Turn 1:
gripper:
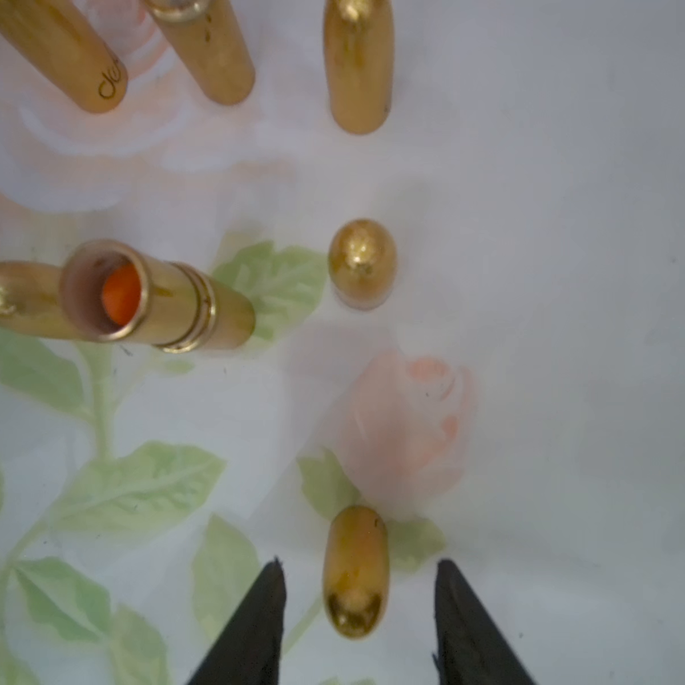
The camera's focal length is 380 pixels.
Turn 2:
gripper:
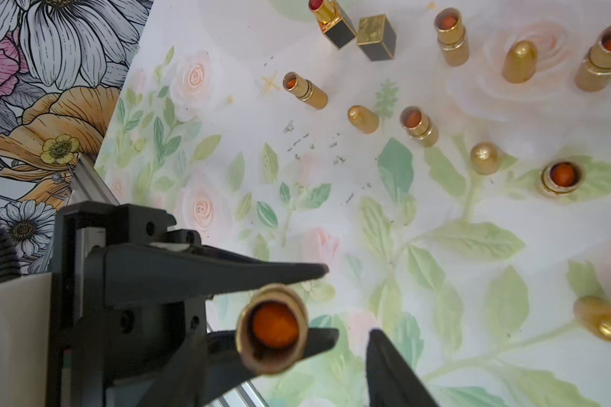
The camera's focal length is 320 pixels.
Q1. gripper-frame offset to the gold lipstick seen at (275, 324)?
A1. left 3 millimetres, then up 17 millimetres, then back 8 millimetres

